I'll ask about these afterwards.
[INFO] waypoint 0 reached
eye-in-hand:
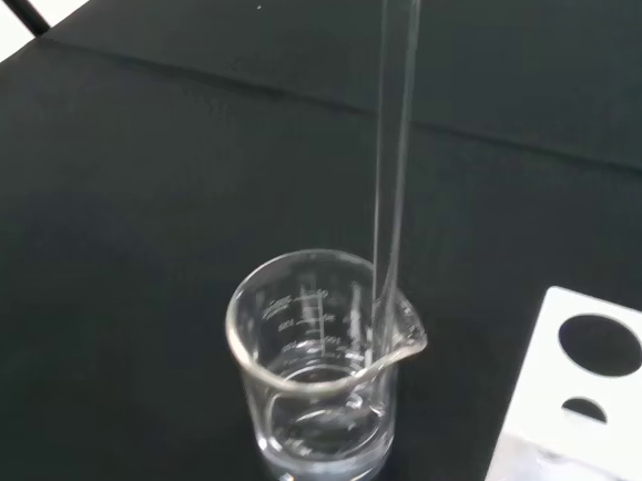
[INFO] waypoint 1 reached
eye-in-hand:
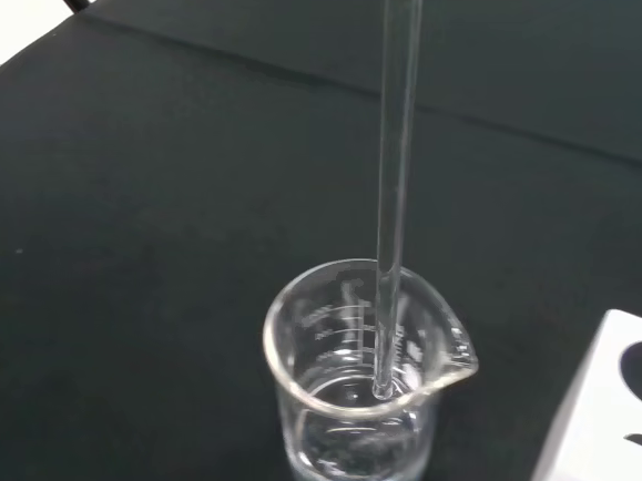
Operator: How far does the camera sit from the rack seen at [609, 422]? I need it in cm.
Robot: 22.5 cm
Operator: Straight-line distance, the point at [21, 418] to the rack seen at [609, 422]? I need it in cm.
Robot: 26.0 cm
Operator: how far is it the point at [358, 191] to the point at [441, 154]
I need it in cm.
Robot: 6.4 cm
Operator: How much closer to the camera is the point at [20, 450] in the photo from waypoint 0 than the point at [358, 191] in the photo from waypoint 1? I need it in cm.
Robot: 10.1 cm
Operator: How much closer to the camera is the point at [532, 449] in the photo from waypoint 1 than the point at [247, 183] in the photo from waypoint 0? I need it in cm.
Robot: 14.5 cm
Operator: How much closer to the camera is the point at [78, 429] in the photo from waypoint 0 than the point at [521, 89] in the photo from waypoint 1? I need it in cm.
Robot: 15.9 cm
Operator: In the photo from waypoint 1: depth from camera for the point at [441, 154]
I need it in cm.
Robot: 44.5 cm
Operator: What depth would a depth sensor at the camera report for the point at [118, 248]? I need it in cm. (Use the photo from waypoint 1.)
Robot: 39.9 cm
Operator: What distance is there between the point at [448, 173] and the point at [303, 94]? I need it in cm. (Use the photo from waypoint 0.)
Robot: 13.8 cm
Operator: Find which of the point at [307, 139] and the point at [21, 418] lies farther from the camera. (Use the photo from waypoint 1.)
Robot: the point at [307, 139]
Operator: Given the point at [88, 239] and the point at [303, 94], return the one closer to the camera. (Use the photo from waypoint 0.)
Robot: the point at [88, 239]
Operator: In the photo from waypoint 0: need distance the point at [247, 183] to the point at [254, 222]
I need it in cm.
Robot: 3.8 cm
